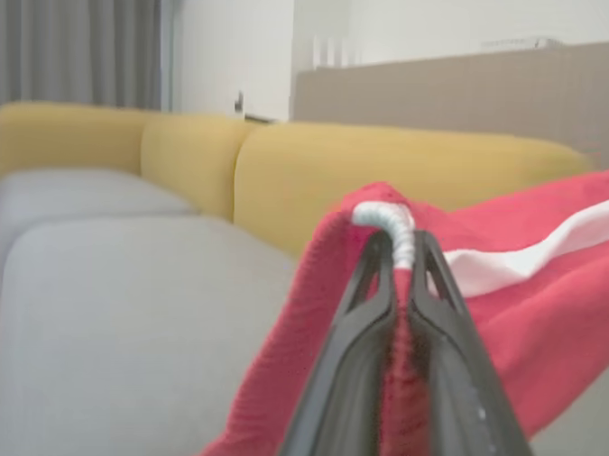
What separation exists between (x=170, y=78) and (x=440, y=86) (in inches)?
96.73

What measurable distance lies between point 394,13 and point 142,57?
7.335 ft

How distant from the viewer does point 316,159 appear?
3.727 feet

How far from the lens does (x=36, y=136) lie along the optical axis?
241.7 centimetres

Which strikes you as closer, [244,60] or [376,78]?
[376,78]

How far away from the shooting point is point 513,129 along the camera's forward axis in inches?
37.72

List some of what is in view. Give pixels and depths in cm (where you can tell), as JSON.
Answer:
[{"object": "garment", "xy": [562, 290]}, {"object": "yellow backrest", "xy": [363, 162], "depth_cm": 97.4}]

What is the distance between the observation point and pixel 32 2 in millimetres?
2936

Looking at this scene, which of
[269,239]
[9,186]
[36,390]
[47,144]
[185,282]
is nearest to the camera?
[36,390]

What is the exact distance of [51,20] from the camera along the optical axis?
3.005m

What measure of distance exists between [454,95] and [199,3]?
6.681 ft

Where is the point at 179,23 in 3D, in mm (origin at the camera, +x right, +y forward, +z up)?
(-775, 2945, 1299)

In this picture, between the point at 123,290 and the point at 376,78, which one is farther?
the point at 376,78

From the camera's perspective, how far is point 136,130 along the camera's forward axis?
251.7 centimetres

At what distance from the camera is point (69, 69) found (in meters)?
3.110

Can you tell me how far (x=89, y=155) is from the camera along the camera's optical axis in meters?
2.489

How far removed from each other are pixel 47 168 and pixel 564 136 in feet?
7.952

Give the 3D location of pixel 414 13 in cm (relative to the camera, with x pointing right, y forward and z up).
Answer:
(39.9, 155.0, 79.3)
